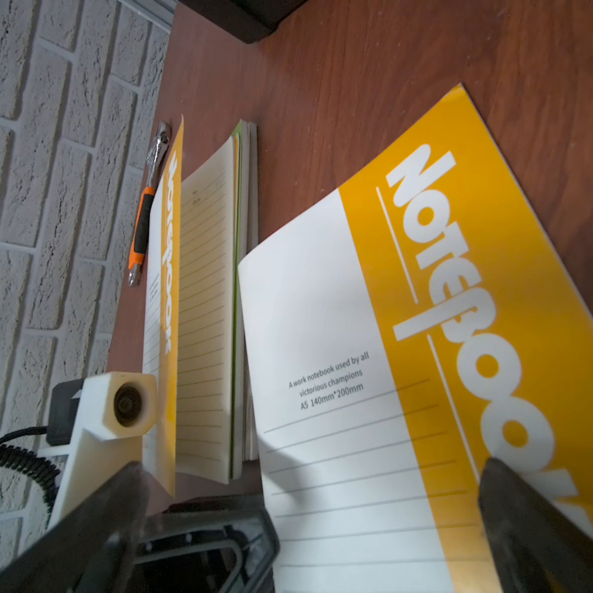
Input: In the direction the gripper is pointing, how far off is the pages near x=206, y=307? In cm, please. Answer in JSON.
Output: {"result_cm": 12.7}
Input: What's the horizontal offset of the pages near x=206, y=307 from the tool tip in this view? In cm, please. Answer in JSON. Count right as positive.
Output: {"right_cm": -7.3}
